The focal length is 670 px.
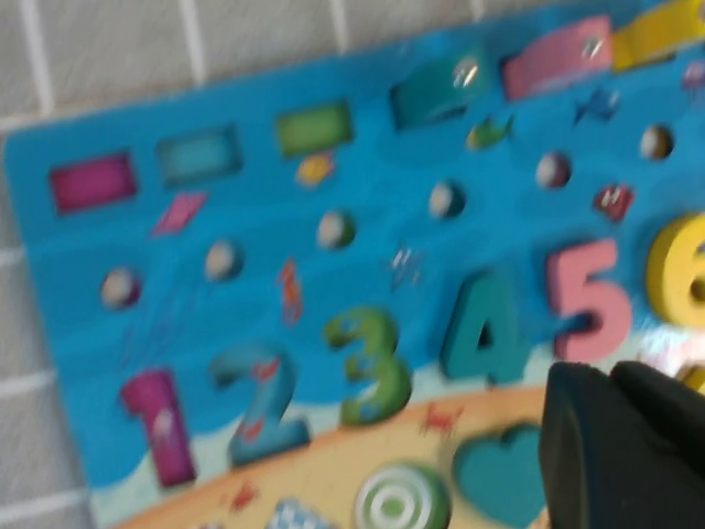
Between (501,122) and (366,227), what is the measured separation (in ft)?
0.193

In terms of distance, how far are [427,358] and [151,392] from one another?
9.2 cm

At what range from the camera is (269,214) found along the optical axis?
0.215 metres

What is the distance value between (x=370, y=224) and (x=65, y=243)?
0.096m

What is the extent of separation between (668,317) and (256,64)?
16.6cm

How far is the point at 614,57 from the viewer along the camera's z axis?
22.8 cm

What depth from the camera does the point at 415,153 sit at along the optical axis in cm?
22.2

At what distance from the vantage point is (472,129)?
22.7 cm

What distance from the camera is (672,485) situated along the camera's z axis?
72mm

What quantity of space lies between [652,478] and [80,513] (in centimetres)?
20.1

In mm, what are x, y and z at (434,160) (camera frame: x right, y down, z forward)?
(27, -37, 224)

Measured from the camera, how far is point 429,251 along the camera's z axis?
0.228 meters

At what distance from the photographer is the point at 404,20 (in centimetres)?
22.6

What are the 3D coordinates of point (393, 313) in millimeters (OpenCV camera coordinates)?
(13, 14, 228)

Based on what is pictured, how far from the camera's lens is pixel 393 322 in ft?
0.748

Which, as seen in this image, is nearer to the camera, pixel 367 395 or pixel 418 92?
pixel 418 92

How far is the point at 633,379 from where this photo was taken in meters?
0.106

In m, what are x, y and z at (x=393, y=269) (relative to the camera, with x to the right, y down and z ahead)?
(0.013, -0.001, 0.227)

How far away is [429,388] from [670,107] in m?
0.131

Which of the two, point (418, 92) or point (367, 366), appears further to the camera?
point (367, 366)
